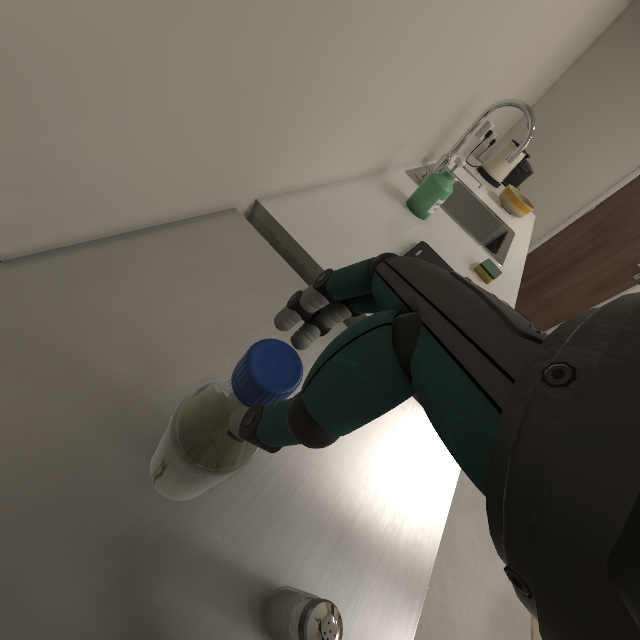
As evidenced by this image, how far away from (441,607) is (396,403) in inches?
68.10

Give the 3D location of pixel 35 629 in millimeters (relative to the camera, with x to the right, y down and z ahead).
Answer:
(-200, 217, 216)

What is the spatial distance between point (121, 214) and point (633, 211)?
3.686 meters

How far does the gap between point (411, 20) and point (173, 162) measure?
1.564ft

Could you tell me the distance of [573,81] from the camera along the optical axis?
243.8 cm

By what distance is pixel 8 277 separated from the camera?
1.066 ft

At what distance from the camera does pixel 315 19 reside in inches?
15.02

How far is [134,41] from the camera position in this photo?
0.266 meters

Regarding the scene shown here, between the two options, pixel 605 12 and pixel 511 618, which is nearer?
pixel 511 618

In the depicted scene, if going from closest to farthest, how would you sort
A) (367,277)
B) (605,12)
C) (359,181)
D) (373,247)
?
(367,277)
(373,247)
(359,181)
(605,12)

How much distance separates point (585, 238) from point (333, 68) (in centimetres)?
337.7

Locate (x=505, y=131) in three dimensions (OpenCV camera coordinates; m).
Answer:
(1.605, -1.631, 2.661)

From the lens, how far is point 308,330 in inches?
6.75

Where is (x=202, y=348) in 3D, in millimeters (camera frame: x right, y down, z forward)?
(-149, 36, 390)

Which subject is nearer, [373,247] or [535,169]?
[373,247]

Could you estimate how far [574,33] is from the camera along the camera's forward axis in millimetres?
1569

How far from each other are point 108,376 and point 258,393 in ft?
0.867

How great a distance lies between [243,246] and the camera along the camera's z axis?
0.526m

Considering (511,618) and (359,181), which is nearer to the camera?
(359,181)

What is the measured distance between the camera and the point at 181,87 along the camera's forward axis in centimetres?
32.6

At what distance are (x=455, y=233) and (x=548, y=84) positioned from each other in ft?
7.594

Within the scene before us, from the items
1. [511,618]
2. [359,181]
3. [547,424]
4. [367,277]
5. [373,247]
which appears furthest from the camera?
[511,618]

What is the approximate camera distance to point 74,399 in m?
0.297
